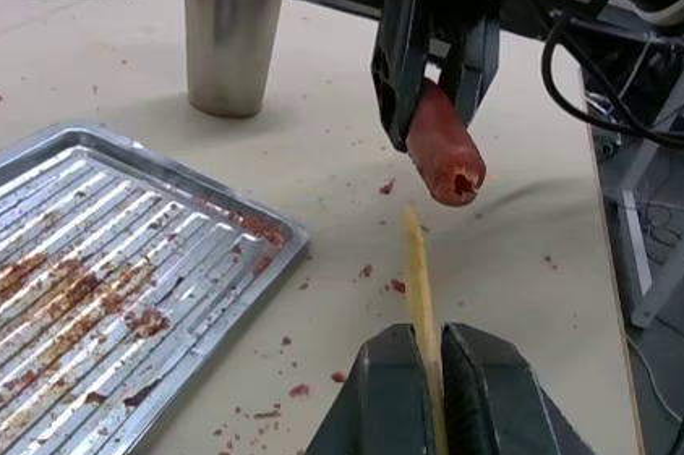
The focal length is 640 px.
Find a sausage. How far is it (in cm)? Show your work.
Pixel: (443, 151)
Opposite edges: (413, 159), (465, 130)
Apparent size = √((465 - 413)² + (159 - 130)²) = 60 px
True size ≈ 1.6 cm
Depth = focal length × true size / apparent size = 640 × 1.6 / 60 = 17.1 cm
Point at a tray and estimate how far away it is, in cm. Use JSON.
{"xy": [54, 287], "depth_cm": 24.6}
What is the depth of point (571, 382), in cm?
26.7
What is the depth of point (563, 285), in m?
0.317
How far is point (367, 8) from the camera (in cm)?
25.6
